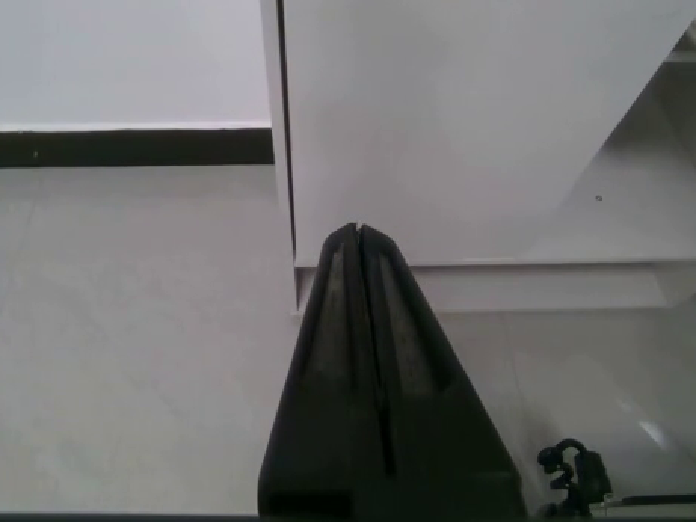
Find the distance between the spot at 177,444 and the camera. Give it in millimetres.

Around 578 mm.

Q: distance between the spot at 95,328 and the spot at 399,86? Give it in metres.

Estimated: 0.523 m.

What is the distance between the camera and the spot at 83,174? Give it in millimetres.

The camera is 755 mm from the spot at 83,174.

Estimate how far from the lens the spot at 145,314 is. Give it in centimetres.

About 65.6 cm.

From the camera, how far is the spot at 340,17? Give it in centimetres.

Looks like 30.3 cm.

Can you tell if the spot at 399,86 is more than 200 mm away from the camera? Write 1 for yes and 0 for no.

1

